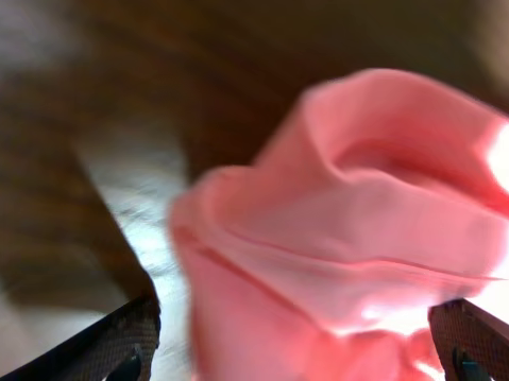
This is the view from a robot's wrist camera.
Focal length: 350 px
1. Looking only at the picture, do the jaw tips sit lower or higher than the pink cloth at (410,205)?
lower
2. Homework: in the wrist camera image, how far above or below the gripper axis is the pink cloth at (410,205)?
28 mm up
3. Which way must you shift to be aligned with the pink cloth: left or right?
right
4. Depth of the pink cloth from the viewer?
roughly 93 mm
